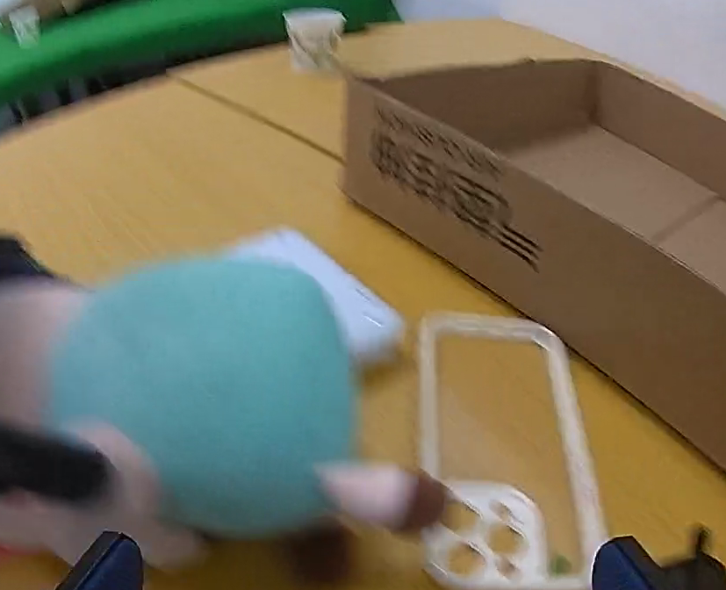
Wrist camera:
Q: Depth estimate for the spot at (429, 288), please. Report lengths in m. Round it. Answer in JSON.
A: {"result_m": 0.32}
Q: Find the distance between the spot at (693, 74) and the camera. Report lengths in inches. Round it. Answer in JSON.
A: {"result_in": 32}
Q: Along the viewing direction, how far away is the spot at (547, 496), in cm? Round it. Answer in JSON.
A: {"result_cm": 21}
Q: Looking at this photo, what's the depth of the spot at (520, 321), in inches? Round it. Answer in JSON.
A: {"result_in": 12}
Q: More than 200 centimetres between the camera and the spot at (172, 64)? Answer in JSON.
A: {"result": false}
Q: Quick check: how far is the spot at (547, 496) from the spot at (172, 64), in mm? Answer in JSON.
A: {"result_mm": 1163}
